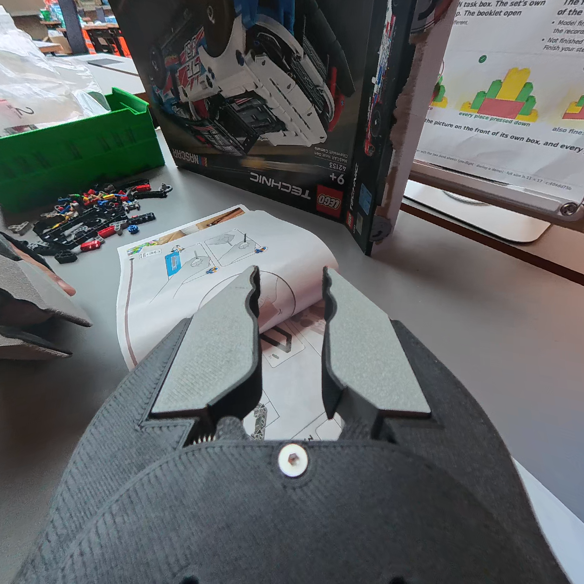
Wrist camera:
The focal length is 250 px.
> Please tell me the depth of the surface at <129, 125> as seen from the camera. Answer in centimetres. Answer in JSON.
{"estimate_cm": 43.0}
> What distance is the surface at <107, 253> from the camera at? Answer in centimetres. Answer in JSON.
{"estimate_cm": 33.4}
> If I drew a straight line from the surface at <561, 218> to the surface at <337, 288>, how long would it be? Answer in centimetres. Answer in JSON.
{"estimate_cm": 28.7}
